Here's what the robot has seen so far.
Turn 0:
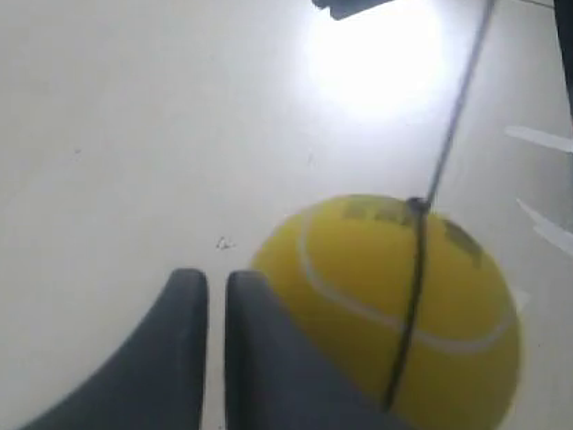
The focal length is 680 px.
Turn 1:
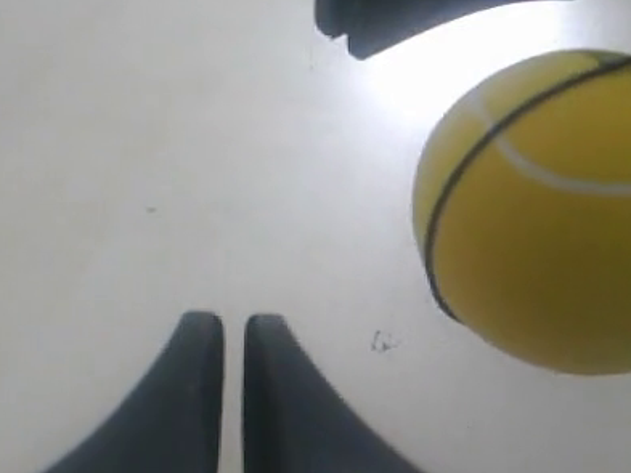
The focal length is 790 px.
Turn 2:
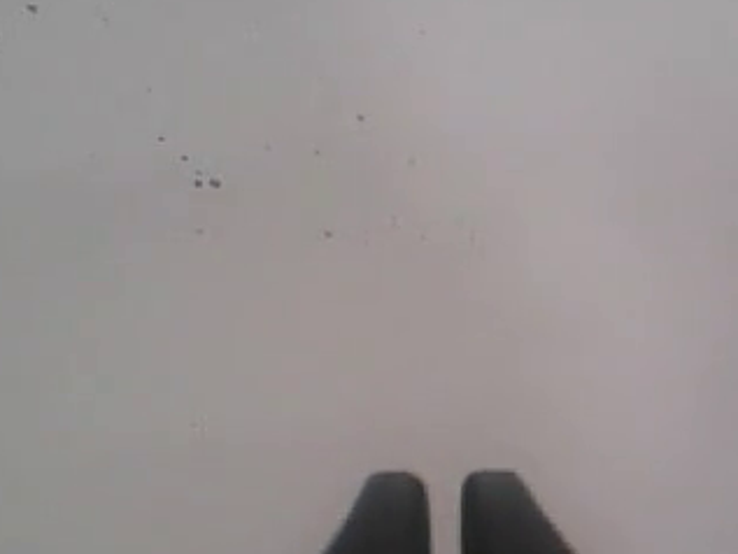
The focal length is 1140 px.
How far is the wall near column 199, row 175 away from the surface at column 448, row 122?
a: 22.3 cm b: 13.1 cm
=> b
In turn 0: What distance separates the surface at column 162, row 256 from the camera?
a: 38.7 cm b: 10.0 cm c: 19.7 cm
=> a
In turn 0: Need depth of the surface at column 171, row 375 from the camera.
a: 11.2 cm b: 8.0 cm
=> b
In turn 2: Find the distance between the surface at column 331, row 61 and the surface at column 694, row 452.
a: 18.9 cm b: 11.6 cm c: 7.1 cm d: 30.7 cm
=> d
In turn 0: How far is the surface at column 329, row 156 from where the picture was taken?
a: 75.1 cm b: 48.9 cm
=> b
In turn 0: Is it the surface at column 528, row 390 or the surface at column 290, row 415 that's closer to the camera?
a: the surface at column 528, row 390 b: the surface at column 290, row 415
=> b
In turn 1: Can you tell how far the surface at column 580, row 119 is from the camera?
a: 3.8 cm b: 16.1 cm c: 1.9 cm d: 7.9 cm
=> b
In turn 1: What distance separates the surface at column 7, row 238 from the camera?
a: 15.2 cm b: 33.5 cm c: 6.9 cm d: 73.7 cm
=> b
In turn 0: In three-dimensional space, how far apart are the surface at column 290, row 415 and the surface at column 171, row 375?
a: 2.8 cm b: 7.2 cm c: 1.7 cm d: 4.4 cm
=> c
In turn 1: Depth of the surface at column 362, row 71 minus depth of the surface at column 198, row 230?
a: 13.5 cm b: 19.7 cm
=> a
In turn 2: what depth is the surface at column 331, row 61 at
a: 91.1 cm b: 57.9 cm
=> b
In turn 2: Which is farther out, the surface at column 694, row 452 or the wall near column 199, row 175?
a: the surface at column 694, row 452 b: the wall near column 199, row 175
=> a
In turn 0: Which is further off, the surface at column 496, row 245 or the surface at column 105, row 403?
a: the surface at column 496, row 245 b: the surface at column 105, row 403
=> a
